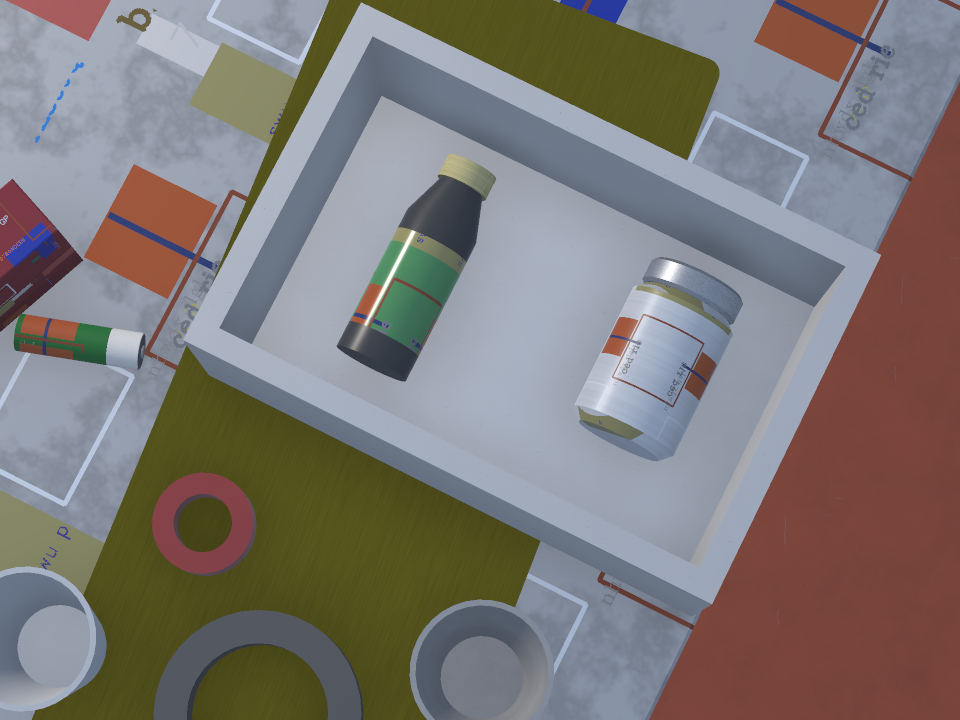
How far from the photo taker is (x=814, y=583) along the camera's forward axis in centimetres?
222.5

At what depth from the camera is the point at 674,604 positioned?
4.291 feet

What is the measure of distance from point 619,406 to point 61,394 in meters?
0.315

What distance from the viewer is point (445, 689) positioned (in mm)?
1317

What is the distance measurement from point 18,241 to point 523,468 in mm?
302

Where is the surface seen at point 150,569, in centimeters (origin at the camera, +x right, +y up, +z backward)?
(-18.2, -11.6, -133.1)

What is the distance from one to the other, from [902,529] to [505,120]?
1057mm

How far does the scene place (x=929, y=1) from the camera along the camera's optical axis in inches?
54.44

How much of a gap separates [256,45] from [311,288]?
146mm

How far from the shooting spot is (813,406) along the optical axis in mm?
2251

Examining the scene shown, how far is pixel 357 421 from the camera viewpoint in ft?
4.013

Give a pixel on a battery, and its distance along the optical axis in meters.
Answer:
(79,341), 1.331 meters

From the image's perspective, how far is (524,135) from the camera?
129.9 cm

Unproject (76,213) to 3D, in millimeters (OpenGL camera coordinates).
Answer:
(-228, 83, -1364)

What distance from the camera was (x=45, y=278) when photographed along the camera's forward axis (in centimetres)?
133.3
